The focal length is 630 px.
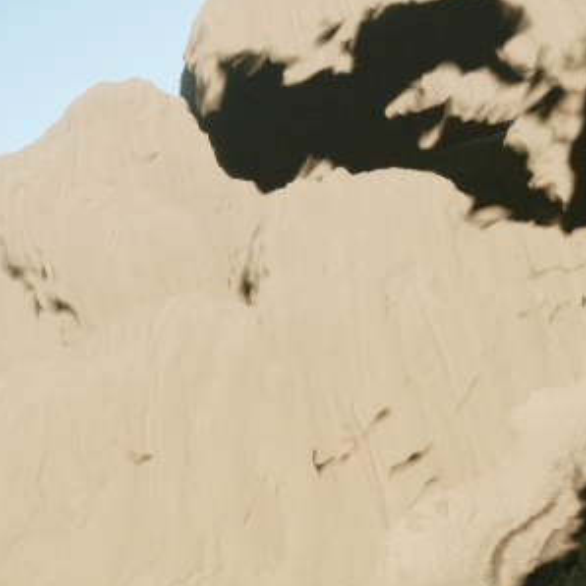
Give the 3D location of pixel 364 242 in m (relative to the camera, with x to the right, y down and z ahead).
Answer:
(3.96, -2.89, 39.75)

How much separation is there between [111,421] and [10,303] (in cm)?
1791

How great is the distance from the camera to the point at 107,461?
26.9 metres

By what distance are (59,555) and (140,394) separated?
800 centimetres

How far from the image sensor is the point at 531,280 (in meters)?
39.7

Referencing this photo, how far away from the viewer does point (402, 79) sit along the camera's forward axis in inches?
1828

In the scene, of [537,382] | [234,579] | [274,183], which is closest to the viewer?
[234,579]

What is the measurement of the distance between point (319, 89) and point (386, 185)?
10.4 meters

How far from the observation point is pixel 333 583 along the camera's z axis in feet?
84.7

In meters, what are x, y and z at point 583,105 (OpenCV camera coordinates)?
(15.52, -10.21, 39.38)

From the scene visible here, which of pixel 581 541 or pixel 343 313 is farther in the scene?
pixel 343 313

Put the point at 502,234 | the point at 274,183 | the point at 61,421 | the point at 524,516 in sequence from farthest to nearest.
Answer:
the point at 274,183 → the point at 502,234 → the point at 524,516 → the point at 61,421

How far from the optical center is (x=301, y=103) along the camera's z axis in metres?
50.7

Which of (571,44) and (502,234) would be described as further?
(502,234)

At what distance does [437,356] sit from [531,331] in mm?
7011

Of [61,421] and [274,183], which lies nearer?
[61,421]

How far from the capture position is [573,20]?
3911cm

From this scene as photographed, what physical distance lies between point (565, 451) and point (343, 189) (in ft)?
68.9

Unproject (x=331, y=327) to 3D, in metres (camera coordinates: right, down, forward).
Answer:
(1.64, 1.79, 31.96)

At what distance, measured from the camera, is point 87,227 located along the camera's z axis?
41337 millimetres

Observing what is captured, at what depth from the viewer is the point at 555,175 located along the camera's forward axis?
40.0 meters

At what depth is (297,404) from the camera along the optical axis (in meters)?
30.7

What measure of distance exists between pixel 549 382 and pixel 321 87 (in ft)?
88.0
